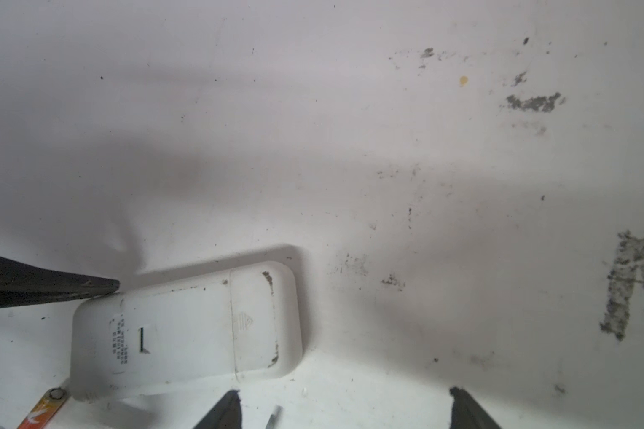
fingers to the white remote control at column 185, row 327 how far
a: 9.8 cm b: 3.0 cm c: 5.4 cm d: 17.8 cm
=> a
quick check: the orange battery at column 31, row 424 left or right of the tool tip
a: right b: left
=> b
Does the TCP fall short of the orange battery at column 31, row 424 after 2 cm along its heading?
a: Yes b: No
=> a
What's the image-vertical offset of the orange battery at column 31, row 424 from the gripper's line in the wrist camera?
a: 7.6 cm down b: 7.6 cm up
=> a
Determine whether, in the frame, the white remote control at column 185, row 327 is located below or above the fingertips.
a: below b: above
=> b
